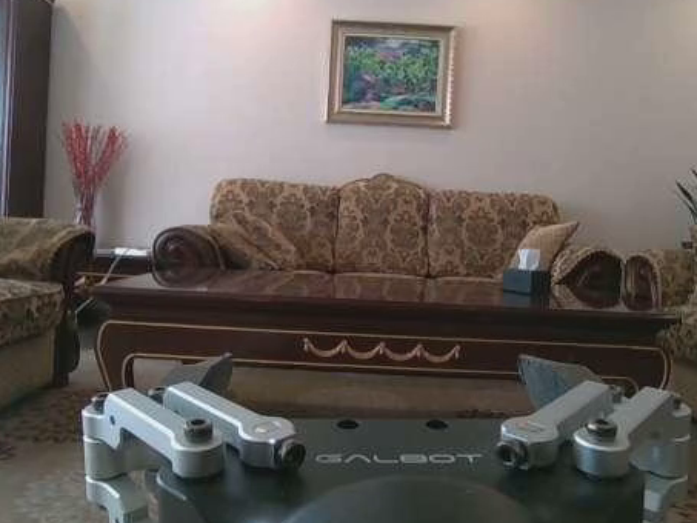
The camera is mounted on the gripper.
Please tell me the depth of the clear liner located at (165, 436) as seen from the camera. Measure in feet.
I can't answer that: there isn't a clear liner in the photo.

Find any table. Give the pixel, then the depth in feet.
(386, 319), 5.7 ft

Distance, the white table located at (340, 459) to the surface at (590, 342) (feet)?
I can't tell, because I don't see any white table.

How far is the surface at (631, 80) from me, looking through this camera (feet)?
12.2 ft

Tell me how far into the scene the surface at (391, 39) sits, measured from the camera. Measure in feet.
12.2 ft

